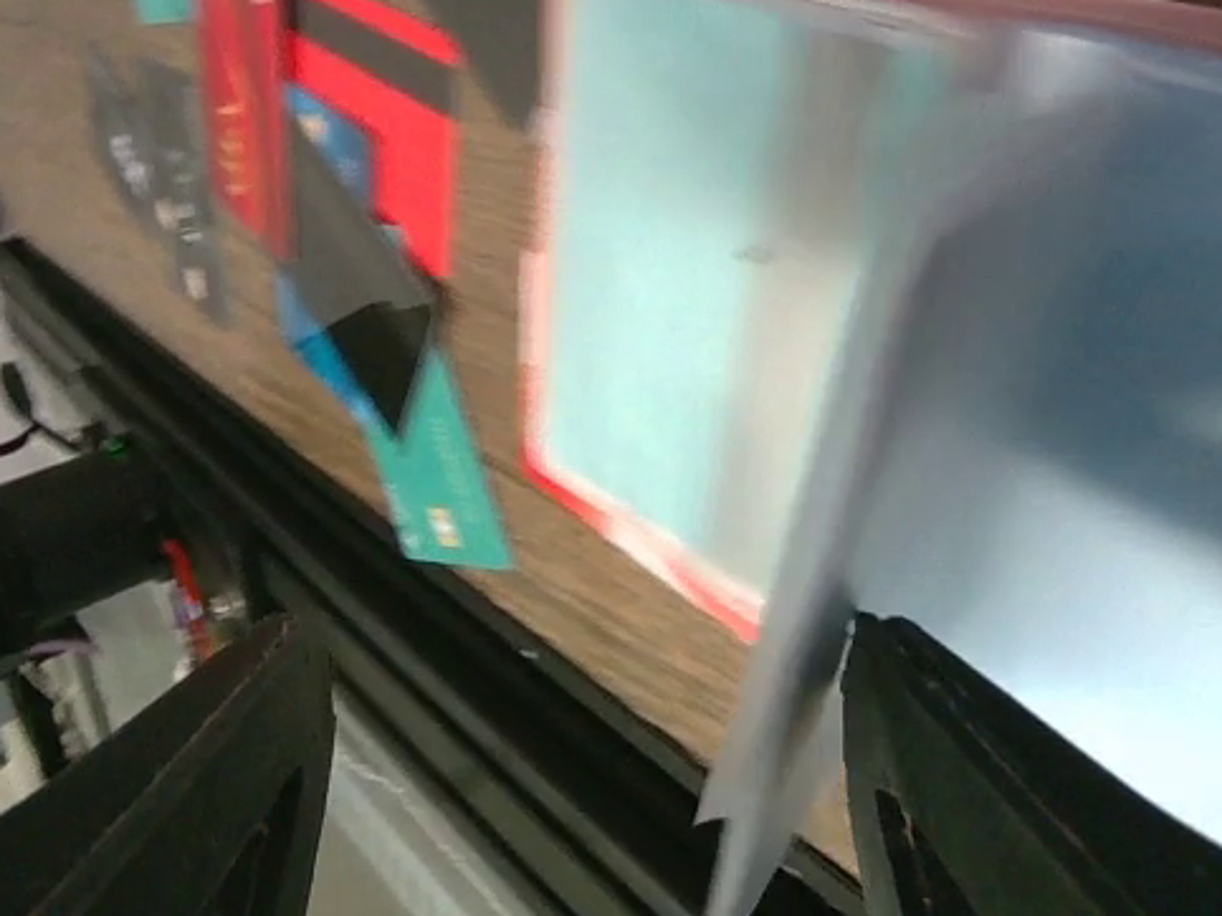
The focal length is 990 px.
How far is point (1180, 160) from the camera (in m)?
0.10
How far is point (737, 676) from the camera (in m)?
0.18
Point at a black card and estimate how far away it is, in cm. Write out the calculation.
Location: (185, 216)
Edges: (164, 66), (198, 304)
Apparent span = √((198 − 164)² + (304 − 66)²) = 240 px
Physical span ≈ 8.3 cm
Distance from the camera = focal length × physical span ÷ apparent span = 990 × 8.3 ÷ 240 = 34.2 cm
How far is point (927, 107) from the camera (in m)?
0.11
